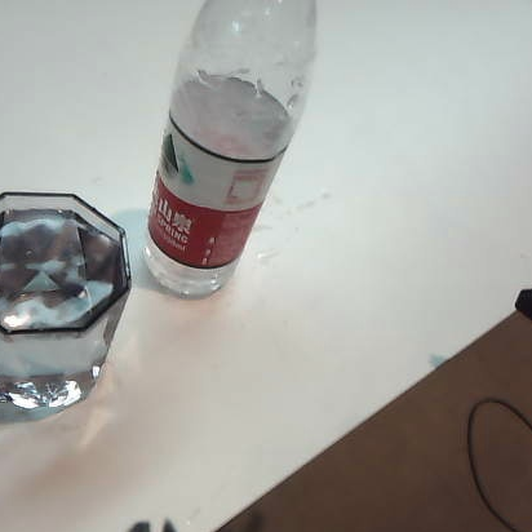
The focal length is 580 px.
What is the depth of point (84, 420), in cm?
33.0
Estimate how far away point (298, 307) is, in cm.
40.7
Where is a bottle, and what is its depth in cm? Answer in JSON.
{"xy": [242, 80], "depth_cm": 26.9}
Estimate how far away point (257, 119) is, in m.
0.28
